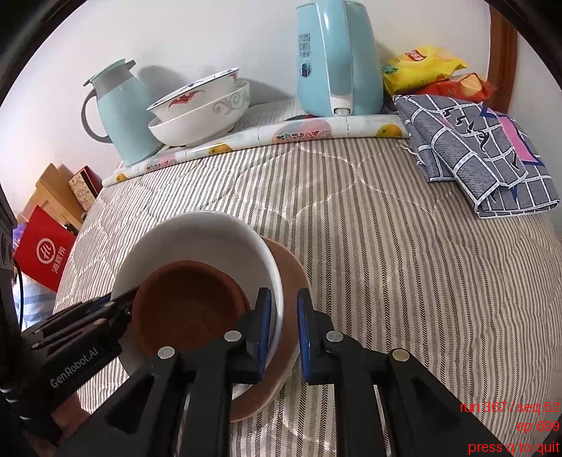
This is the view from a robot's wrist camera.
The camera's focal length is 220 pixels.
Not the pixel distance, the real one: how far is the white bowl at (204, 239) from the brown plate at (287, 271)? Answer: About 6.2 cm
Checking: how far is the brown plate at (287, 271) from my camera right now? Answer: About 14.3 cm
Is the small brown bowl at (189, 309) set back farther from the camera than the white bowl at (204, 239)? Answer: Nope
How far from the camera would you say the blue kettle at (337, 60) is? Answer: About 17.3 cm
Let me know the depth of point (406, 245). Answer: About 17.7 cm
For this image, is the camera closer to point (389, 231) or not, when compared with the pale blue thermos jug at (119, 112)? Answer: Yep
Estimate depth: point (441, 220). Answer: About 18.2 cm
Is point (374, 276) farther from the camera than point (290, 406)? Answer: Yep
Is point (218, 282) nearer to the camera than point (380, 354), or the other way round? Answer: Point (380, 354)
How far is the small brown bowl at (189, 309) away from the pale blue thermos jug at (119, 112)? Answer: About 42.3 cm
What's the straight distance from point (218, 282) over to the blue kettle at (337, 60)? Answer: About 24.8 cm
